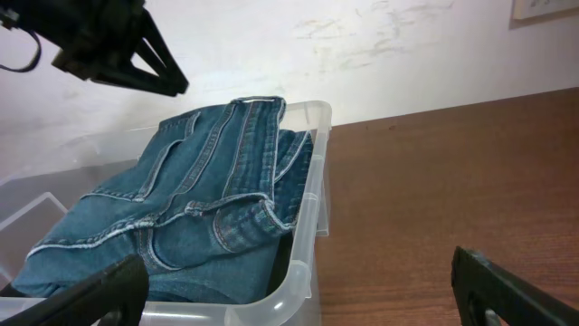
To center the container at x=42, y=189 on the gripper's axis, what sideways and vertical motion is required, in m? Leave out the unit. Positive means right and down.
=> (-0.335, 0.128)
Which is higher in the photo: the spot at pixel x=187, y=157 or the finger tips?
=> the spot at pixel x=187, y=157
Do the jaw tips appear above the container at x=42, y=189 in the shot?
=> no
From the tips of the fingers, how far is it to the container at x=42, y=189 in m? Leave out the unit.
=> 0.449
